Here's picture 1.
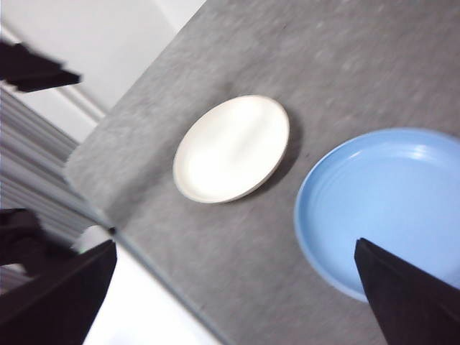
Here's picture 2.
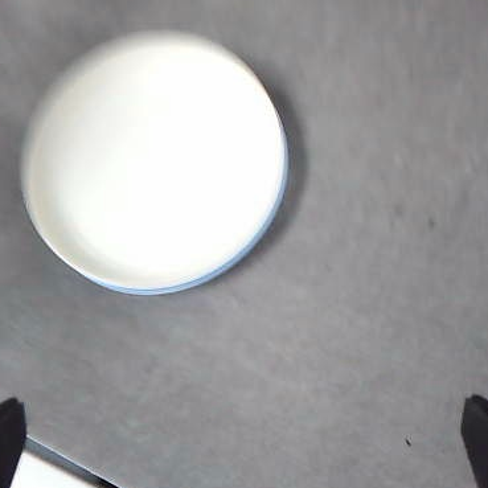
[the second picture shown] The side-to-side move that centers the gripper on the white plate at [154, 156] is 73 millimetres left.
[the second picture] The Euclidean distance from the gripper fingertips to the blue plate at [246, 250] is 310 millimetres.
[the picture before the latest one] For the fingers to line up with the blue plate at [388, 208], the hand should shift 166 millimetres right.
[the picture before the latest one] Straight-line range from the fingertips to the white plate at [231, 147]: 407 millimetres.
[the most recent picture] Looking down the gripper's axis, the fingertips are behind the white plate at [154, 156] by 381 millimetres.
